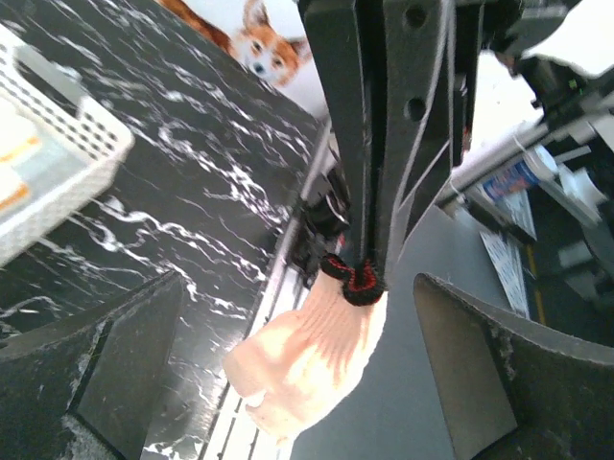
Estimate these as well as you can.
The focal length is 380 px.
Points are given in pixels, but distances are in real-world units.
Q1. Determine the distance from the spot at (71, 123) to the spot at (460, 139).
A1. 39.1 centimetres

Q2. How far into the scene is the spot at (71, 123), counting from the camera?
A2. 39.6 centimetres

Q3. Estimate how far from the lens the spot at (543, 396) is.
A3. 7.0 centimetres

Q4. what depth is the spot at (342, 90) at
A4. 15.6 centimetres

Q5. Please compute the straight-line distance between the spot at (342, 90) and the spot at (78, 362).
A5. 13.3 centimetres

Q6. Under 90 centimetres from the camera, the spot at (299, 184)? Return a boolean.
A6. True

